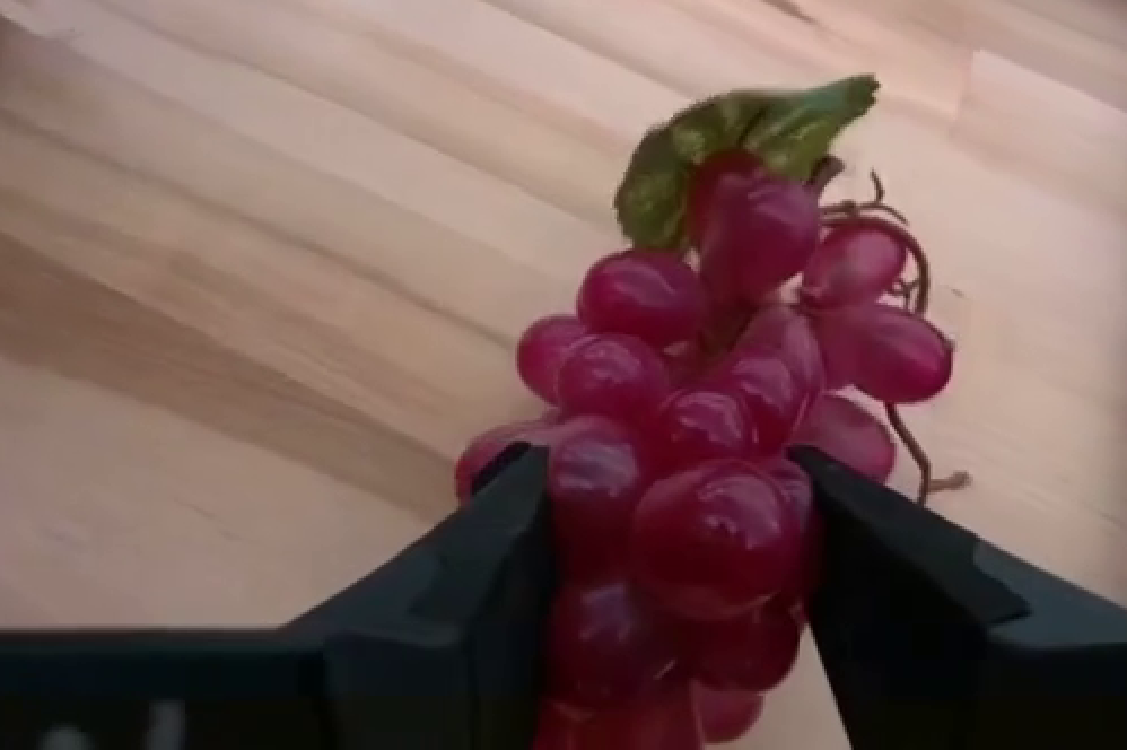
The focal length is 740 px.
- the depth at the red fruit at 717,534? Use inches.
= 3.3
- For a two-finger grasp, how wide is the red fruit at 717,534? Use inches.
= 0.8
